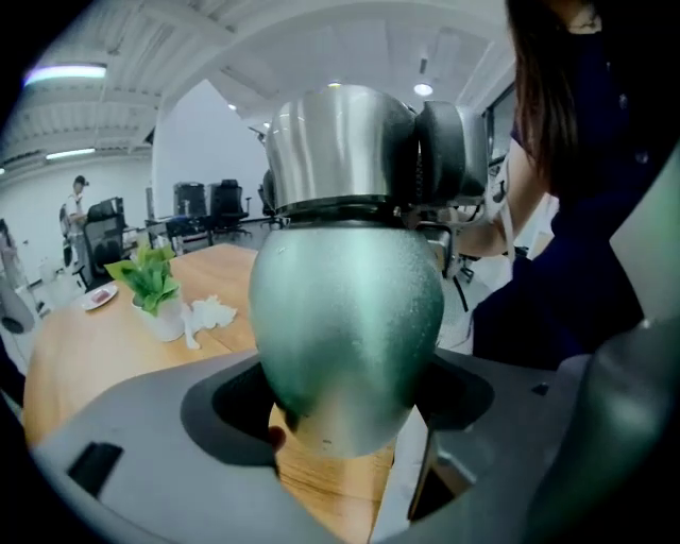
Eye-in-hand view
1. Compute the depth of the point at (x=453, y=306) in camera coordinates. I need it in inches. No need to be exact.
52in.
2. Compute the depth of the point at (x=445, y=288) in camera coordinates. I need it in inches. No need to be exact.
61in.
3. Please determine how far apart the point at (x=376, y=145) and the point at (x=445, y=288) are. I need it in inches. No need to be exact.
74in.
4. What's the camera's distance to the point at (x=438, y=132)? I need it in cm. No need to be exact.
4cm.
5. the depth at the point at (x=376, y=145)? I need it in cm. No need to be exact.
4cm.
